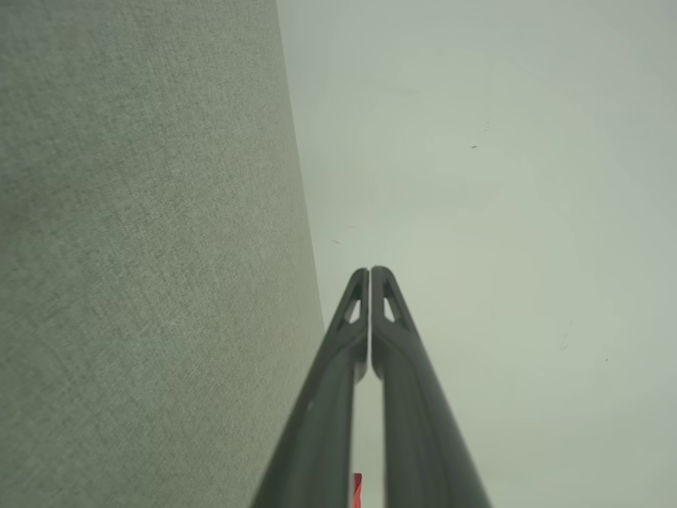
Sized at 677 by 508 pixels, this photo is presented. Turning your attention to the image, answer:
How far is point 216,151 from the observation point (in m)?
0.26

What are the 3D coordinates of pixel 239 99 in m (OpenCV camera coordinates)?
(-0.082, -0.128, 0.294)

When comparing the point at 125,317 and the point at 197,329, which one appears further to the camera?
the point at 197,329

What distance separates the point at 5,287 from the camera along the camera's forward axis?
0.406ft

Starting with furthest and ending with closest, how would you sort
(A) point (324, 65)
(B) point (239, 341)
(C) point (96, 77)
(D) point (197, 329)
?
(A) point (324, 65)
(B) point (239, 341)
(D) point (197, 329)
(C) point (96, 77)

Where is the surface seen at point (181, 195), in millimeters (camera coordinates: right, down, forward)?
(-95, -36, 216)

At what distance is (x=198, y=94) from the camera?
23.6 centimetres

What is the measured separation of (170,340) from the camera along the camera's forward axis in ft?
0.66

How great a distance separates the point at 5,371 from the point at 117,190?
86 millimetres

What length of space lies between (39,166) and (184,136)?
9.7cm

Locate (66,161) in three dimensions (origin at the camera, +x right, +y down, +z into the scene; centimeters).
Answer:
(-11.1, -3.8, 14.5)

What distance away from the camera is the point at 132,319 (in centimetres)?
17.5

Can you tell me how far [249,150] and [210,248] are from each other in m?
0.11

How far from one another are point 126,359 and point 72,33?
147mm

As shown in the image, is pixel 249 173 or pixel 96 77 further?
pixel 249 173

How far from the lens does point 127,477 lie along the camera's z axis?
171 millimetres

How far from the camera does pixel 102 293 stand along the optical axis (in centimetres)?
16.0

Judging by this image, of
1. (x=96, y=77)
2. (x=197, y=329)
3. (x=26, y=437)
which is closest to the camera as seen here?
(x=26, y=437)

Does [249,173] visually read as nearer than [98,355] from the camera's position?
No

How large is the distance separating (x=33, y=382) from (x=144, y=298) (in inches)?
2.38

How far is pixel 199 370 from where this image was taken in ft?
0.75

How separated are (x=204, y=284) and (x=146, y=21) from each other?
0.15m

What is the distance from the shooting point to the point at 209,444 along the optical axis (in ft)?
0.78
